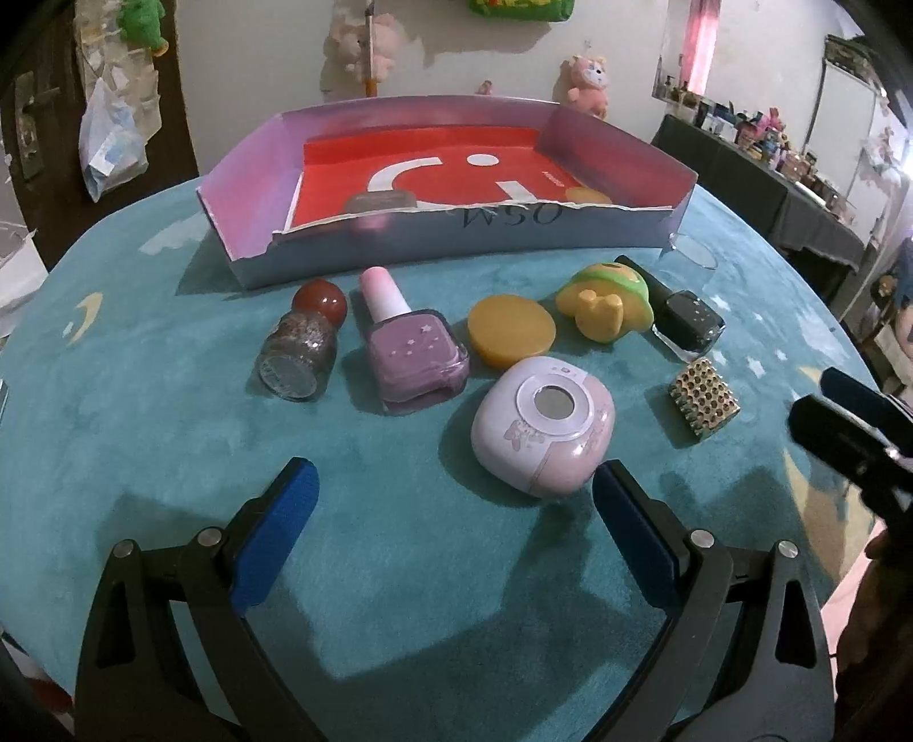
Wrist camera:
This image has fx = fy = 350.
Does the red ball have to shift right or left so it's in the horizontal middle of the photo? right
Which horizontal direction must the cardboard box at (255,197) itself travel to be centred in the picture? right
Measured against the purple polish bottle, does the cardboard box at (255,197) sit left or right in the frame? left
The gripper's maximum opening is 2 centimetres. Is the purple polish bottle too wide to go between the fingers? yes
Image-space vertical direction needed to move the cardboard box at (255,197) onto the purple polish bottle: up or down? down
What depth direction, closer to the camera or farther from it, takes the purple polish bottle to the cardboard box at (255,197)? farther
